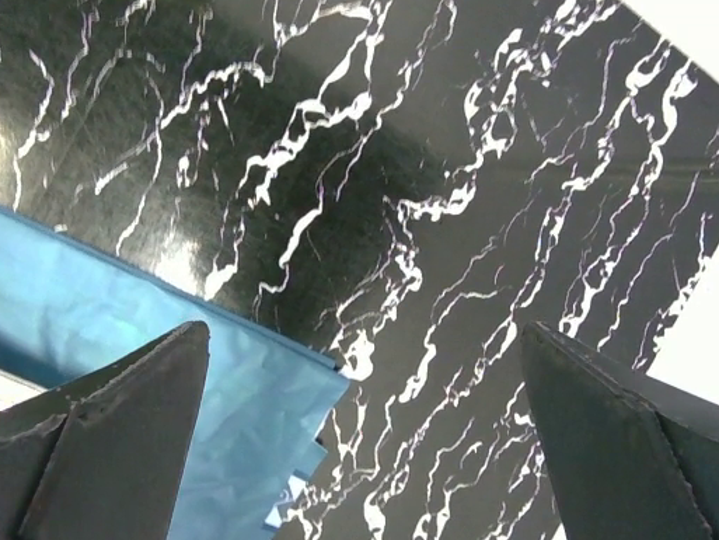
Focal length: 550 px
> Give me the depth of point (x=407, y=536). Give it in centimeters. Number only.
47.7
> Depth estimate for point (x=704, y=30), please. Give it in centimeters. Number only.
41.8
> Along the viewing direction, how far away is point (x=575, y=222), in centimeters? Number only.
45.9
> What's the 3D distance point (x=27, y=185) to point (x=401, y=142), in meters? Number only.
0.258
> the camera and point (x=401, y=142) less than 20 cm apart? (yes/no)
No
